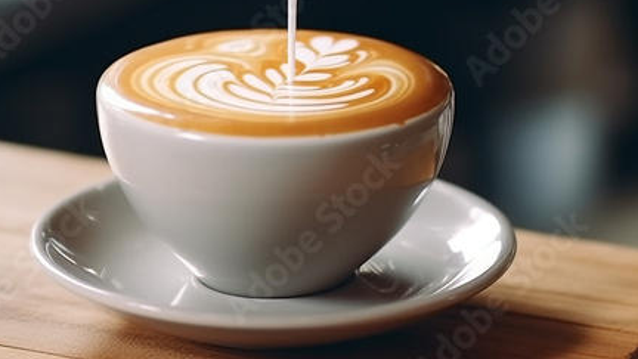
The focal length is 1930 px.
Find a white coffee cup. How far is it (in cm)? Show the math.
Position in the image: (269, 191)
Endpoints: (112, 170), (420, 200)
Size in the image = √((420 − 112)² + (200 − 170)²) = 309 px
Actual size ≈ 9.3 cm
Depth = focal length × actual size ÷ size in the image = 1930 × 9.3 ÷ 309 = 58.1 cm
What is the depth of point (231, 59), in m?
0.627
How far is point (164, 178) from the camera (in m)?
0.579
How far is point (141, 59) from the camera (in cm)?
62.4
